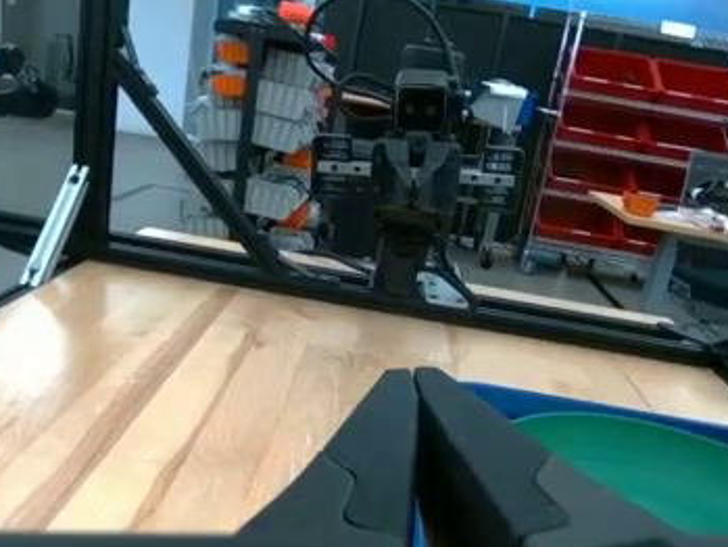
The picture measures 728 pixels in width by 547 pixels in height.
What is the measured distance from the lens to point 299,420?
1.602ft

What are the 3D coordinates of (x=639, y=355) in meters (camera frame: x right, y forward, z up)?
(0.296, 0.737, -0.089)

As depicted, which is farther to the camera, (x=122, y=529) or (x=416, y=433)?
(x=122, y=529)

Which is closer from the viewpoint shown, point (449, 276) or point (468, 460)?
point (468, 460)

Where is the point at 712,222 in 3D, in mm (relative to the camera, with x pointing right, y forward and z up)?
(1245, 2455, 182)

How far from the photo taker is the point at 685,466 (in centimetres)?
47.6

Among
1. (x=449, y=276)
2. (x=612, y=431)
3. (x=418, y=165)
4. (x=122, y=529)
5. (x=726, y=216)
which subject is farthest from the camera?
(x=726, y=216)

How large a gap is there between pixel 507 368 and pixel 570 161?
357.9 centimetres

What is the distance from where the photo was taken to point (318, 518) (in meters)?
0.061

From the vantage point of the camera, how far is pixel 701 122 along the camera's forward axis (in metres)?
3.879

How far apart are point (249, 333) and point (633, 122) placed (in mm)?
3827

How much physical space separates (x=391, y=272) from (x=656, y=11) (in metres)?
4.703

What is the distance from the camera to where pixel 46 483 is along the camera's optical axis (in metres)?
0.369

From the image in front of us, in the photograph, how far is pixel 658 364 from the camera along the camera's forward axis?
2.378 ft

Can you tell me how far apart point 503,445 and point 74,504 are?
344mm

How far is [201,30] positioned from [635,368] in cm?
483.8

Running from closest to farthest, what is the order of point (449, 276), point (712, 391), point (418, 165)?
point (418, 165), point (712, 391), point (449, 276)

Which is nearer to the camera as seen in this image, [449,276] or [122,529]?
[122,529]

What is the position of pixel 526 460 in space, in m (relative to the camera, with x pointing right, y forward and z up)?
(0.017, 0.073, -0.020)

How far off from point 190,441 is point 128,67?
44.0cm

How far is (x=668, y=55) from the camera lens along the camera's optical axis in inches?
163.94

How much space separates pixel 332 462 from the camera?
7.2cm

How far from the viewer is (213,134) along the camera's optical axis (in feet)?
8.565
